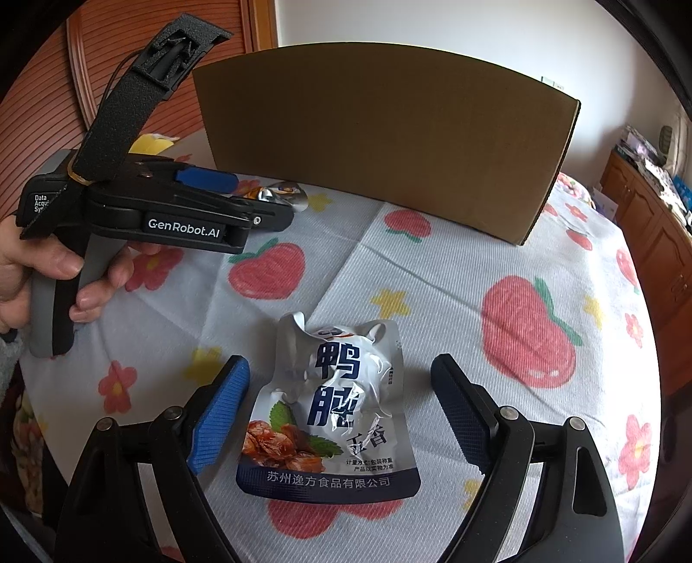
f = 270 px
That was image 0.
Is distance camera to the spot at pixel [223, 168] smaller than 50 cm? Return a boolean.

True

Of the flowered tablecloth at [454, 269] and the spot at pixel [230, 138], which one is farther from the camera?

spot at pixel [230, 138]

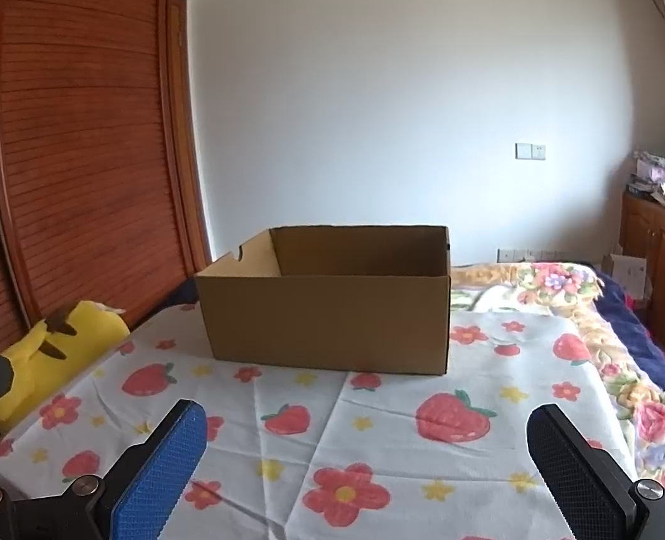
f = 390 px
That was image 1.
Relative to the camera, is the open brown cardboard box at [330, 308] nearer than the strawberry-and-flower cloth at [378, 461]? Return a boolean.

False

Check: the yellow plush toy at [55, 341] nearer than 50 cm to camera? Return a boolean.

False

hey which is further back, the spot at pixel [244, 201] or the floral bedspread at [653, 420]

spot at pixel [244, 201]

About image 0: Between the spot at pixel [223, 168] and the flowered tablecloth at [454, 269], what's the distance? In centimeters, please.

24

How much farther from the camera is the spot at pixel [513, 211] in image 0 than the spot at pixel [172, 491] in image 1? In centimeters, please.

8

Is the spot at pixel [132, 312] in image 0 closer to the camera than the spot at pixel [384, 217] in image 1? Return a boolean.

True

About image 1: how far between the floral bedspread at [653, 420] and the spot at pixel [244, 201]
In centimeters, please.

225

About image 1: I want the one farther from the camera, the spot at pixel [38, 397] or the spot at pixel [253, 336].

spot at pixel [38, 397]

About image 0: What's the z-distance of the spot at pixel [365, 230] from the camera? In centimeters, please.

18

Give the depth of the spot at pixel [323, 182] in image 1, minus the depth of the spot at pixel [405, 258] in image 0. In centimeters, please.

200

